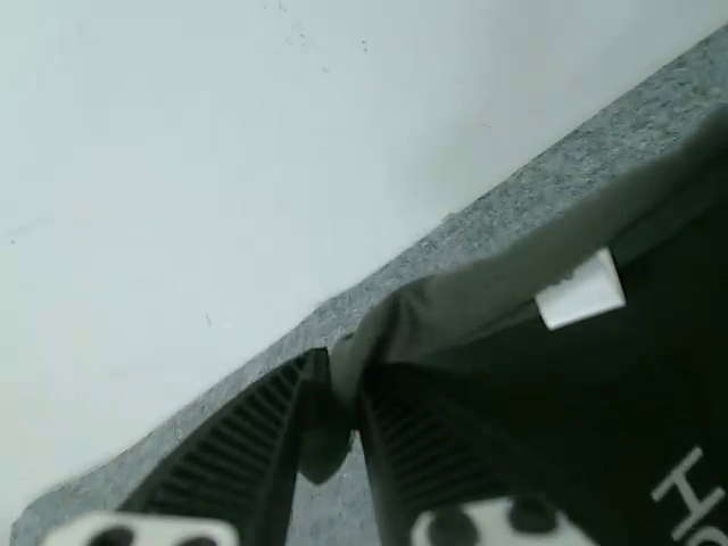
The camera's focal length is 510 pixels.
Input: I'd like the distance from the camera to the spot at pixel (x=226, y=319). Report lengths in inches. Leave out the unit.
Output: 14.4
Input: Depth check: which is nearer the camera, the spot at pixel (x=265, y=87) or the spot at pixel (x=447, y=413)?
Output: spot at pixel (x=447, y=413)
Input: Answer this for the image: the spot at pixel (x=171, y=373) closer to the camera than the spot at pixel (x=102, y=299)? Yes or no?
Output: No.
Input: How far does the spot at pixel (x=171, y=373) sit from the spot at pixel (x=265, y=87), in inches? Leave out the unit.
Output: 9.1
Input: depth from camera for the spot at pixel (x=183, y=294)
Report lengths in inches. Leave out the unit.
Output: 13.5
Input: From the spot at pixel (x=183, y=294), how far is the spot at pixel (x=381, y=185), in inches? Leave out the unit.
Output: 5.9
